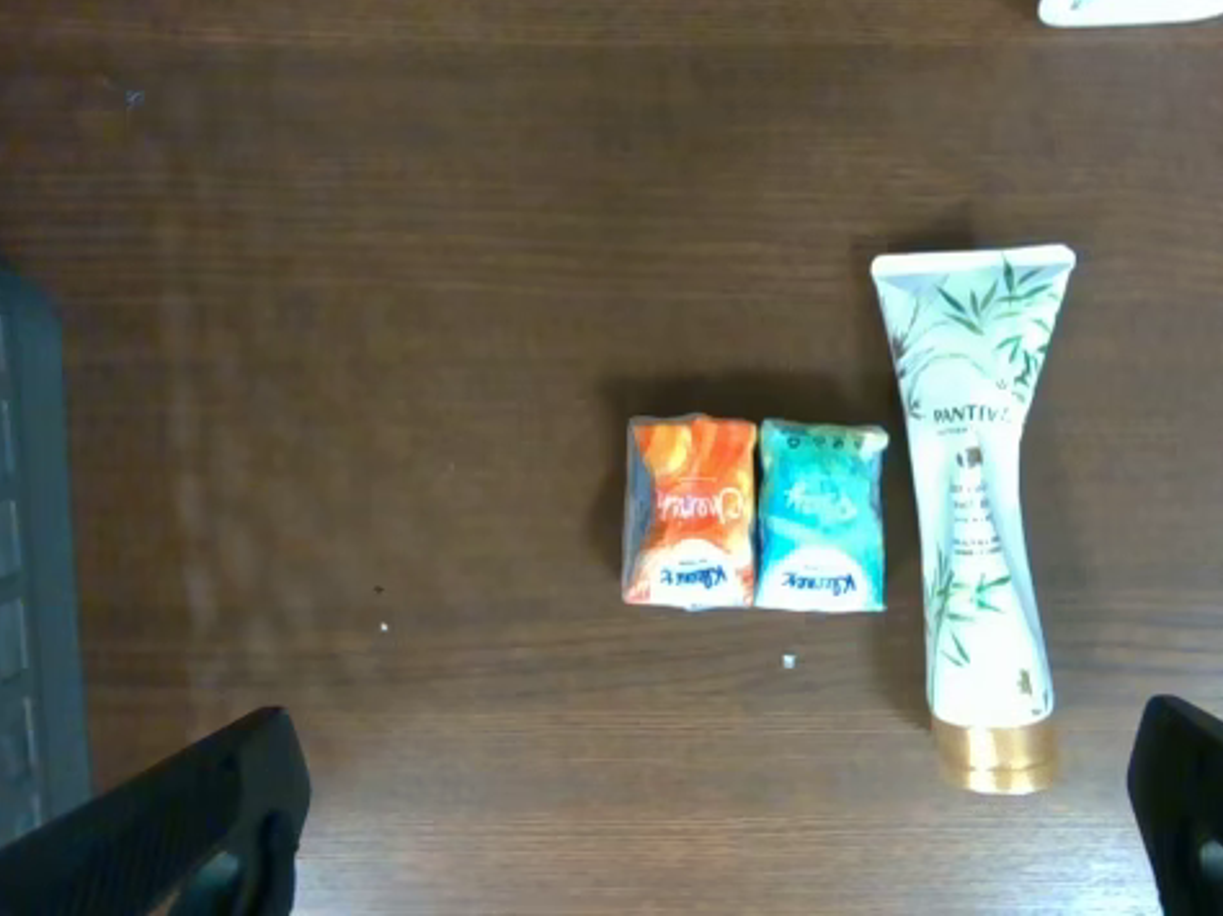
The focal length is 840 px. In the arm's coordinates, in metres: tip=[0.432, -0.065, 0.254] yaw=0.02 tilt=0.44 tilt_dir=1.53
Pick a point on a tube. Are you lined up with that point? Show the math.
Tube: at (971, 300)
Spot straight below the gripper: (706, 528)
Gap right in the image ≈ 0.101 m
Gap up in the image ≈ 0.089 m
Image right, in the arm's axes = (cos(yaw), sin(yaw)) = (cos(0.02), sin(0.02)) = (1.000, 0.020)
Image up, in the arm's axes = (-sin(yaw), cos(yaw)) = (-0.020, 1.000)
Move = gap right × image right + gap up × image up = 0.101 × (1.000, 0.020) + 0.089 × (-0.020, 1.000) = (0.099, 0.091) m
Target = tip + move = (0.432, -0.065) + (0.099, 0.091) = (0.531, 0.026) m
Distance to move = √(0.099² + 0.091²) = 0.134 m
Lined up (within 0.02 m)? 0.134 ≥ 0.02, so no
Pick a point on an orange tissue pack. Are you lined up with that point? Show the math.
Orange tissue pack: at (690, 481)
Spot straight below the gripper: (706, 528)
Gap right in the image ≈ -0.007 m
Gap up in the image ≈ 0.018 m
Image right, in the arm's axes = (cos(yaw), sin(yaw)) = (cos(0.02), sin(0.02)) = (1.000, 0.020)
Image up, in the arm's axes = (-sin(yaw), cos(yaw)) = (-0.020, 1.000)
Move = gap right × image right + gap up × image up = -0.007 × (1.000, 0.020) + 0.018 × (-0.020, 1.000) = (-0.007, 0.018) m
Target = tip + move = (0.432, -0.065) + (-0.007, 0.018) = (0.425, -0.047) m
Distance to move = √((-0.007)² + 0.018²) = 0.019 m
Lined up (within 0.02 m)? 0.019 < 0.02, so yes
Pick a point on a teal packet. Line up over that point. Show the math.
Teal packet: at (821, 460)
Spot straight below the gripper: (706, 528)
Gap right in the image ≈ 0.044 m
Gap up in the image ≈ 0.027 m
Image right, in the arm's axes = (cos(yaw), sin(yaw)) = (cos(0.02), sin(0.02)) = (1.000, 0.020)
Image up, in the arm's axes = (-sin(yaw), cos(yaw)) = (-0.020, 1.000)
Move = gap right × image right + gap up × image up = 0.044 × (1.000, 0.020) + 0.027 × (-0.020, 1.000) = (0.043, 0.028) m
Target = tip + move = (0.432, -0.065) + (0.043, 0.028) = (0.475, -0.037) m
Distance to move = √(0.043² + 0.028²) = 0.051 m
Lined up before the move (within 0.02 m)? 0.051 ≥ 0.02, so no
